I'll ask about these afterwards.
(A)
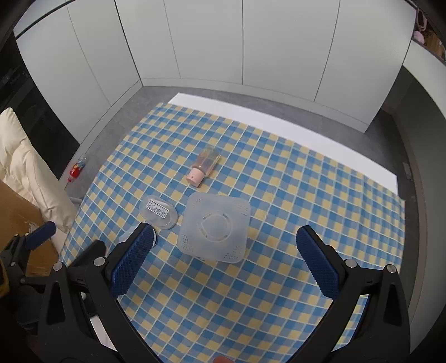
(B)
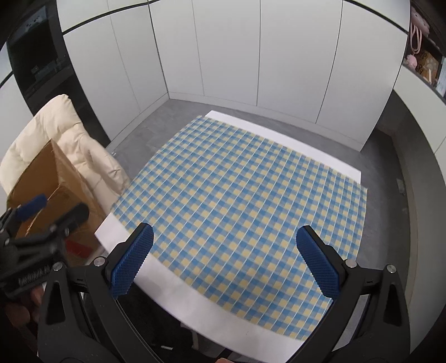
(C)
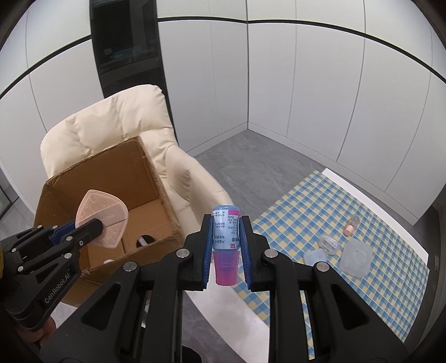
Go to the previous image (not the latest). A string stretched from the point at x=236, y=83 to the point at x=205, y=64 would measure 288 mm.
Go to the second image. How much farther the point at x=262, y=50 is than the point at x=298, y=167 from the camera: 429 mm.
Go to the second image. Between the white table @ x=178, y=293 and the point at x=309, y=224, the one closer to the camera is the white table @ x=178, y=293.
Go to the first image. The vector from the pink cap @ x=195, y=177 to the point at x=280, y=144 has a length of 150 mm.
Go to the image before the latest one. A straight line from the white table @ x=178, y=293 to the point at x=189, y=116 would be 1297 mm long.
